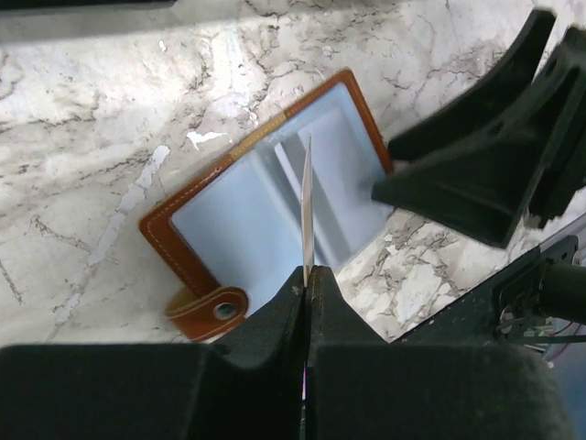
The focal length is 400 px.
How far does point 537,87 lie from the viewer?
16.5 centimetres

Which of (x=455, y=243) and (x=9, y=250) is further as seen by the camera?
(x=455, y=243)

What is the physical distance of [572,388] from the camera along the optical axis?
1.762ft

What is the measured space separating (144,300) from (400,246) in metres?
0.185

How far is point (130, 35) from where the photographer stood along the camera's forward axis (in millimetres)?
183

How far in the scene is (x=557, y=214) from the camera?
197 mm

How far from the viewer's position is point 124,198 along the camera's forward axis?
18.9cm

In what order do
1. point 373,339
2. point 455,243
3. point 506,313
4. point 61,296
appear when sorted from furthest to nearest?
point 506,313 → point 455,243 → point 61,296 → point 373,339

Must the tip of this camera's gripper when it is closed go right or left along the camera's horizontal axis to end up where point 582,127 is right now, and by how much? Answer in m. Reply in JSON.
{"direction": "right", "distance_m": 0.124}

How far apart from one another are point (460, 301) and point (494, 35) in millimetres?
243

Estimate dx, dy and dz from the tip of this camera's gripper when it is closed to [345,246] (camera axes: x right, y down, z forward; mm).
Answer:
(28, -4, 106)

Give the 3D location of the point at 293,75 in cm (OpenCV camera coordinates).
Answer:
(0.1, -8.3, 23.1)

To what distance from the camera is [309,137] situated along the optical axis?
0.237 meters

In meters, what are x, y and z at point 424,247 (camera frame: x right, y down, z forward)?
(0.107, 0.022, 0.315)

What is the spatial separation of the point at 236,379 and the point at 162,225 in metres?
0.165

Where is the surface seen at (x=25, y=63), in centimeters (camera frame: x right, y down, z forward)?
(-10.4, -6.1, 16.4)

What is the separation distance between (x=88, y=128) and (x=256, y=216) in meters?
0.088

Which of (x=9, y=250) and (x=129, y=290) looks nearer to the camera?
(x=9, y=250)

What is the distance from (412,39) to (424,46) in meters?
0.014

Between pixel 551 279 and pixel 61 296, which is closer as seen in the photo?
pixel 61 296

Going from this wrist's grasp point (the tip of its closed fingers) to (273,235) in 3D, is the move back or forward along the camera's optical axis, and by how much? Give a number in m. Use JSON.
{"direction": "forward", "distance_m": 0.077}

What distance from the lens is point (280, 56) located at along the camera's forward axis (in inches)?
8.87

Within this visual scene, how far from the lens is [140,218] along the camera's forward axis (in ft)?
0.634

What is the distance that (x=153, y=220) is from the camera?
0.195m

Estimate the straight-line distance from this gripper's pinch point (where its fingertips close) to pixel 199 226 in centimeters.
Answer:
8.0

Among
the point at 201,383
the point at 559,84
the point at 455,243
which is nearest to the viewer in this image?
the point at 201,383

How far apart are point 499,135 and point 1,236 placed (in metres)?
0.215
